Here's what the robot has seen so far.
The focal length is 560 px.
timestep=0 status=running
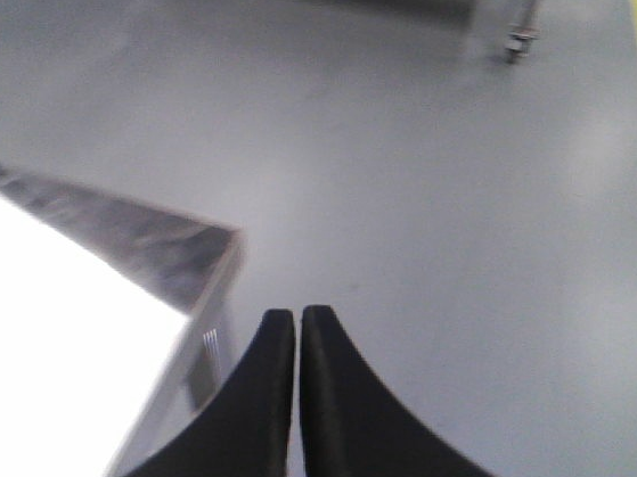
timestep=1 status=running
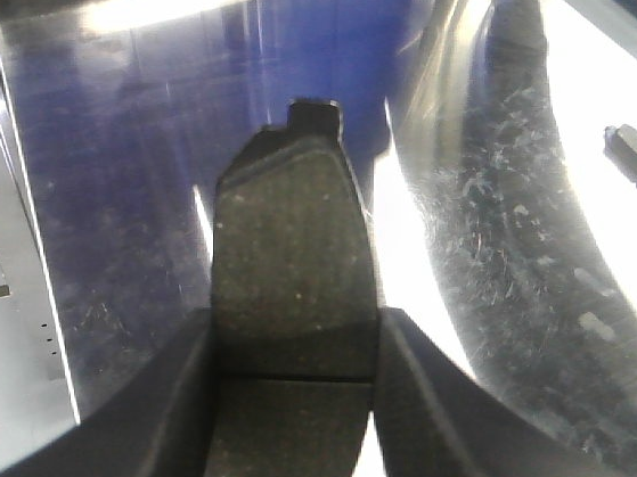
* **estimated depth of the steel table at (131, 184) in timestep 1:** 0.38 m
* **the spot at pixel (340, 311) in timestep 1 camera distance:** 0.12 m
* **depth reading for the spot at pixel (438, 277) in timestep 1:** 0.38 m
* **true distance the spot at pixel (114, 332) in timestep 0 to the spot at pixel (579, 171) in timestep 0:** 1.57 m
